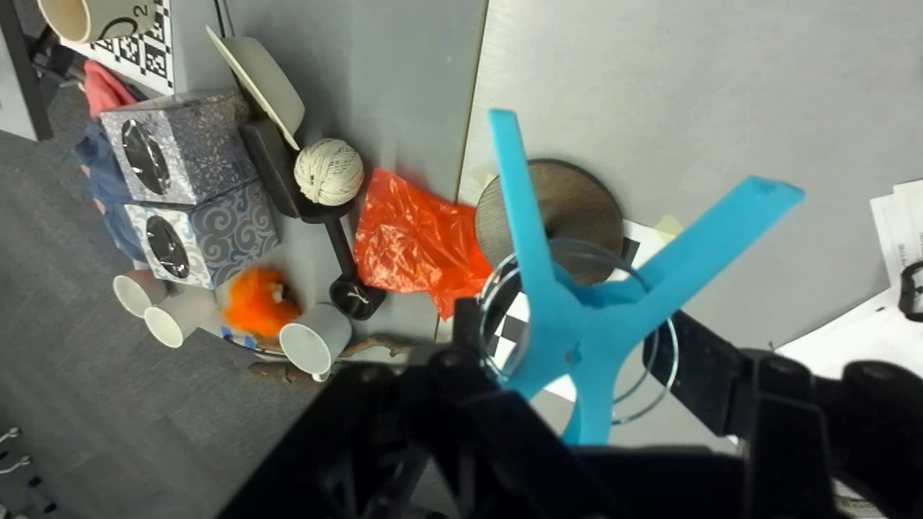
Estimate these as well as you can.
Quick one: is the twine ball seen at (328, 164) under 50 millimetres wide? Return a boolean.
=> false
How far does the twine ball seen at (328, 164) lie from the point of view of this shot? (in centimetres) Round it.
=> 62 centimetres
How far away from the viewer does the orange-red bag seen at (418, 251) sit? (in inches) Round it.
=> 26 inches
